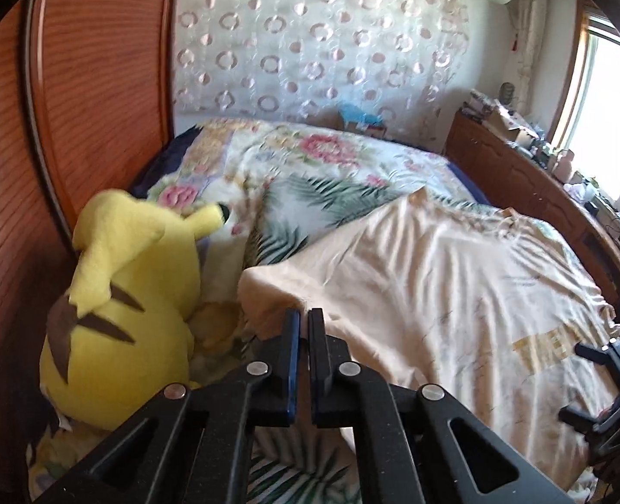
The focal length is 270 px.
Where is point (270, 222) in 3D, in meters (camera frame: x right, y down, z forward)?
(-0.041, -0.031, 0.281)

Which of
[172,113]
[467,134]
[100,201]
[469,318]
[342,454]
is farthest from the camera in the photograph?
[467,134]

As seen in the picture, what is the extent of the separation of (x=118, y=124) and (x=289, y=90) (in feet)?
4.62

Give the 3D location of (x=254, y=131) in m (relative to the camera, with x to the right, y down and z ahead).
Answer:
(-0.247, -0.543, 1.110)

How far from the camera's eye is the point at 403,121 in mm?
1850

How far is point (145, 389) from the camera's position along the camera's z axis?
235mm

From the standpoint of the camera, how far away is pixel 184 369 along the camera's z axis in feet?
1.03

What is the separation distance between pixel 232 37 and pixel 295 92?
0.63m

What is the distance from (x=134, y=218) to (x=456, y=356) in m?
0.41

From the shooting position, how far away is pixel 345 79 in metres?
1.64

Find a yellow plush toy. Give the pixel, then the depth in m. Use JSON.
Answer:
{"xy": [129, 302], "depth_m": 0.286}

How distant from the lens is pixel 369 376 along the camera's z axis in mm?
71

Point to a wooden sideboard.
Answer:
[540,189]

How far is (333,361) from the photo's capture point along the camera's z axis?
8.1 cm

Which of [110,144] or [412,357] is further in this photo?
[110,144]

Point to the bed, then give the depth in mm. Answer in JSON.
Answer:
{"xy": [282, 153], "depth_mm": 1016}

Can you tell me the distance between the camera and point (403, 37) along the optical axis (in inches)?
54.28

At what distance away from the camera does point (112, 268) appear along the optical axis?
0.28 metres

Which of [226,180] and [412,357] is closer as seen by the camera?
[412,357]

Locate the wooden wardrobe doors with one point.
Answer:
(72, 104)

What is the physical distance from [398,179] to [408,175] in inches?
3.72
